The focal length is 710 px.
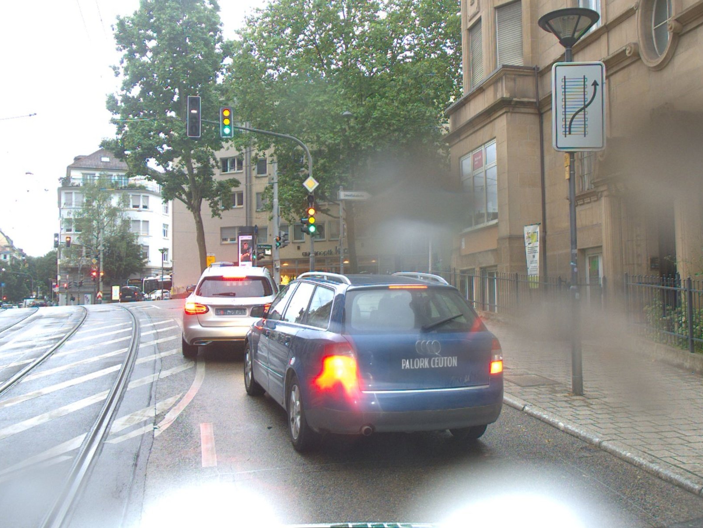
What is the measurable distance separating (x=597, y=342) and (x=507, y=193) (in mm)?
6013

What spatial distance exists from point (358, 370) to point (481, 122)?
50.3 feet

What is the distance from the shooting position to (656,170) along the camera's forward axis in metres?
12.9

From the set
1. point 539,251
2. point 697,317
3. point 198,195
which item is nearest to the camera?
point 697,317

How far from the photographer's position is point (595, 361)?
1050 centimetres

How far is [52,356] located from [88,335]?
3.87 metres

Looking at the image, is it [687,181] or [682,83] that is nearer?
[687,181]

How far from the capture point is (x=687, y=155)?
1207cm

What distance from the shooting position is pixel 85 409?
7582 mm

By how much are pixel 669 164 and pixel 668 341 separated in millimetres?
3445

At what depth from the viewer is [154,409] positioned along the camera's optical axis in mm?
7632

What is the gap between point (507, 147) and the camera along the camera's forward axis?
18154 mm

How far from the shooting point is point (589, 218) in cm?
1627

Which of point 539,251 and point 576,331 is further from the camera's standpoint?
point 539,251

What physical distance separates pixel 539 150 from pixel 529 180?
2.64 ft

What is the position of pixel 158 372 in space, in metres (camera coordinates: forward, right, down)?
(10.18, -2.77, 1.48)

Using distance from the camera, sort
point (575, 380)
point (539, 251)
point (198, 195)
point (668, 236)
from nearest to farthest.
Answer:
point (575, 380) → point (668, 236) → point (539, 251) → point (198, 195)

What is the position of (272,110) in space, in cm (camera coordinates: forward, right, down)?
(4801, -537, -993)

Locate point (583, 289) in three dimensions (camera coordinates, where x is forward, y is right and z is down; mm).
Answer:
(16490, 5389, 558)

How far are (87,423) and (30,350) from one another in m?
6.91

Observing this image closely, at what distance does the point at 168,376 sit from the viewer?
10.0 meters

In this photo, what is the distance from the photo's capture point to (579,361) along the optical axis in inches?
418

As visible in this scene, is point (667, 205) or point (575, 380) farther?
point (667, 205)
